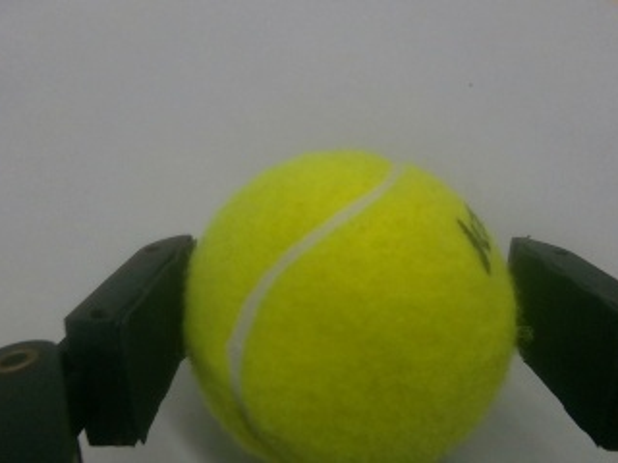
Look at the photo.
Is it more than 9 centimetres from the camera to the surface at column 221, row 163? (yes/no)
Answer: yes
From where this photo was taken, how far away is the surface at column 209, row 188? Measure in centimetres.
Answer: The surface at column 209, row 188 lies at roughly 15.5 centimetres from the camera.
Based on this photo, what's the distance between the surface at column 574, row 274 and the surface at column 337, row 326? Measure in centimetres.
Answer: A straight line from the surface at column 574, row 274 to the surface at column 337, row 326 would be 4.7 centimetres long.
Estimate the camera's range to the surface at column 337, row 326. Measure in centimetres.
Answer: The z-distance from the camera to the surface at column 337, row 326 is 6.3 centimetres.
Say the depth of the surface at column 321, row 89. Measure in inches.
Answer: Looking through the camera, the surface at column 321, row 89 is about 7.4 inches away.
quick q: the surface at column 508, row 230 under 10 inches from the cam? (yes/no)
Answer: yes
